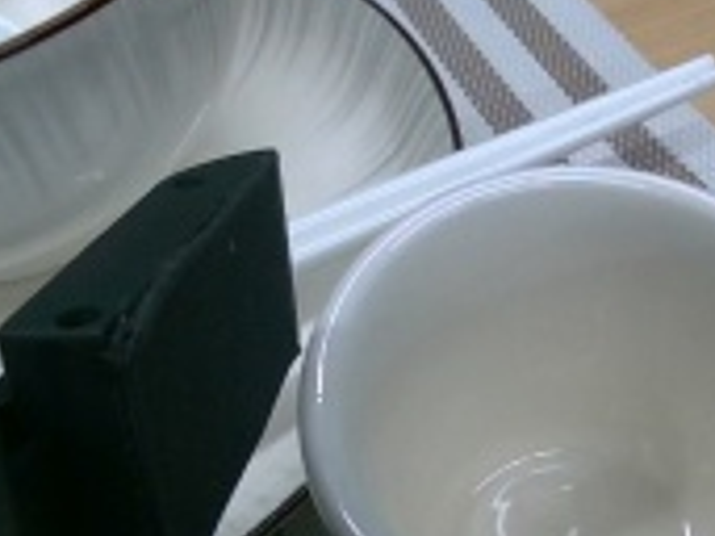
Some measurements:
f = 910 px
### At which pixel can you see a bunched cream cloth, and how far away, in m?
bunched cream cloth not visible

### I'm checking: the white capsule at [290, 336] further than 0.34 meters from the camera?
no white capsule in view

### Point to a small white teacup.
[587, 420]

